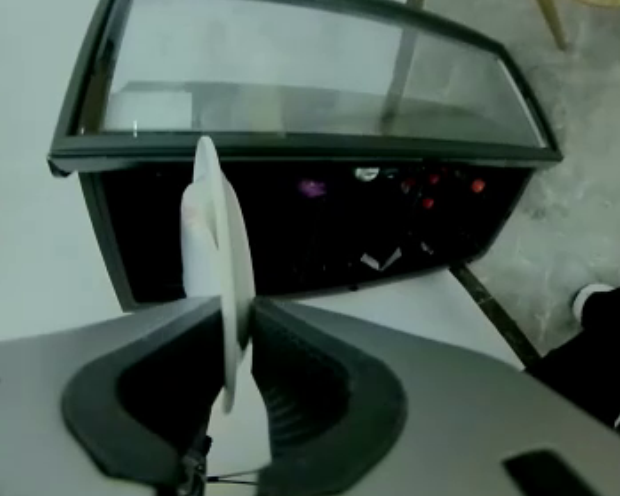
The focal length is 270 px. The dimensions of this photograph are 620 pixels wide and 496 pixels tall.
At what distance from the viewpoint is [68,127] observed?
0.182m

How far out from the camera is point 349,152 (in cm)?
30.5

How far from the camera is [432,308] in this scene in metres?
0.778

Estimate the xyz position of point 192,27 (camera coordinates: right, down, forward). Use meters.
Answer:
(-0.168, -0.330, 0.288)

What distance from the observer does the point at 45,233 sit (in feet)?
1.922

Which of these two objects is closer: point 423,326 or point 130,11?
point 130,11

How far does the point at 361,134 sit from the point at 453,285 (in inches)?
27.74

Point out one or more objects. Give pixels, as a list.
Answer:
- plate [217,240]

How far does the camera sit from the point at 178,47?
28.0 cm

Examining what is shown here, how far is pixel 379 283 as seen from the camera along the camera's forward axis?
2.408ft

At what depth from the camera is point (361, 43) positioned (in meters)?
0.414

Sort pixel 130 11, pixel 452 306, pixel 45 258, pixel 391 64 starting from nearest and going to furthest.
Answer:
1. pixel 130 11
2. pixel 391 64
3. pixel 45 258
4. pixel 452 306

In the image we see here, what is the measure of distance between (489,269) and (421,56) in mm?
734

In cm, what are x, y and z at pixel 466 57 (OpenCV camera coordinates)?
(42.2, -43.5, 53.9)

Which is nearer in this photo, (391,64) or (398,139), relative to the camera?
(398,139)

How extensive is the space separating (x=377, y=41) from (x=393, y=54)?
0.041 metres

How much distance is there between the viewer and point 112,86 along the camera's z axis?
9.39 inches

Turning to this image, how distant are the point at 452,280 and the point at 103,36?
1059mm
